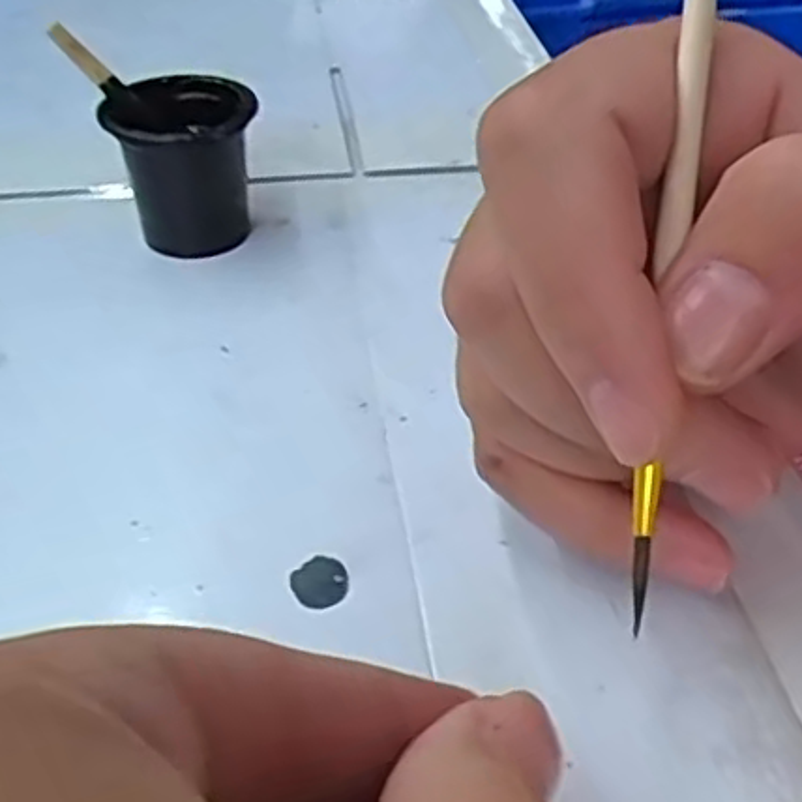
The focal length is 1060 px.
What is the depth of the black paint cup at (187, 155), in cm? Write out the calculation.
Edges: (176, 74), (177, 258)
Actual size ≈ 4.6 cm
Size in the image = √((177 − 176)² + (258 − 74)²) = 184 px
Distance from the camera = focal length × actual size / size in the image = 1060 × 4.6 / 184 = 26.5 cm
